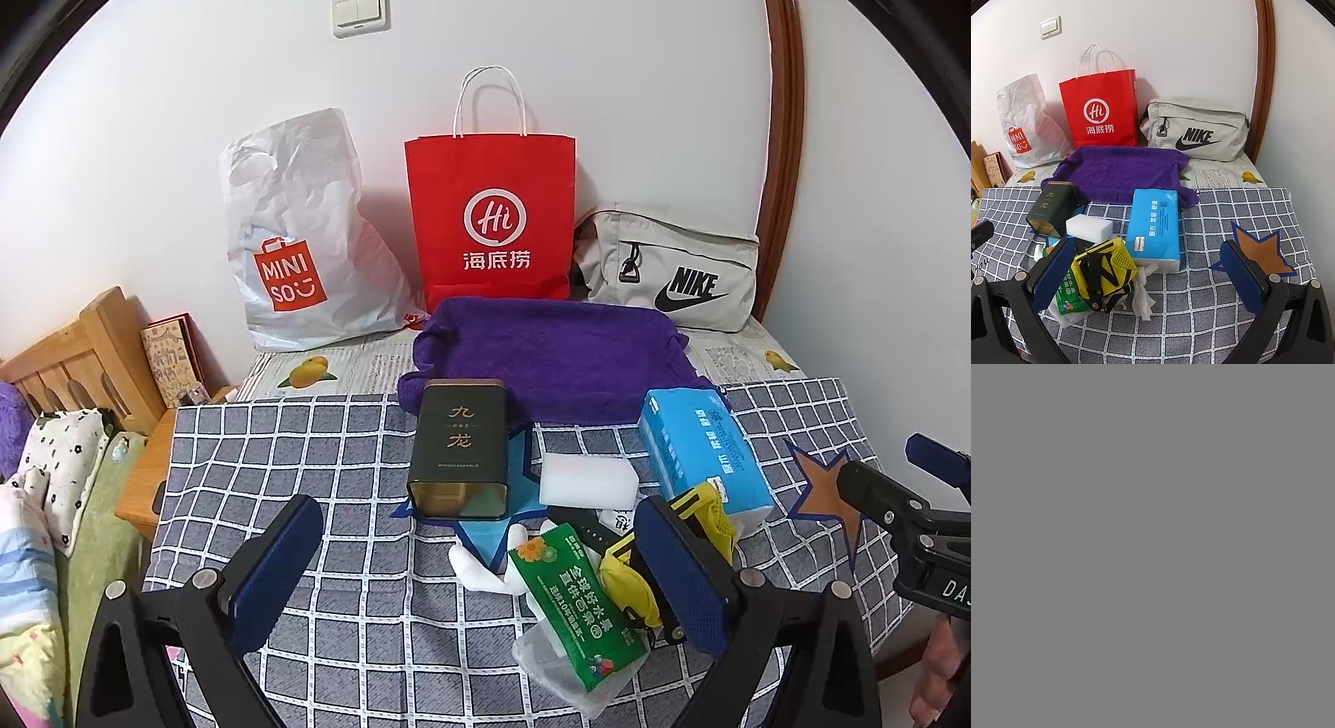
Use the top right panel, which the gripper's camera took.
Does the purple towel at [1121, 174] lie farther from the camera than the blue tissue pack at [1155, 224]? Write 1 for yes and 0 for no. 1
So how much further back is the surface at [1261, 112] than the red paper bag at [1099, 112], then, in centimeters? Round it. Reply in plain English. In this image, the surface at [1261, 112] is behind the red paper bag at [1099, 112] by roughly 8 centimeters.
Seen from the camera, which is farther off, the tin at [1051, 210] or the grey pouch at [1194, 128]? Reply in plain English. Comparing the tin at [1051, 210] with the grey pouch at [1194, 128], the object at greater depth is the grey pouch.
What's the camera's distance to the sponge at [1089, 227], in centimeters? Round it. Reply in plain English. In this image, the depth of the sponge at [1089, 227] is roughly 29 centimeters.
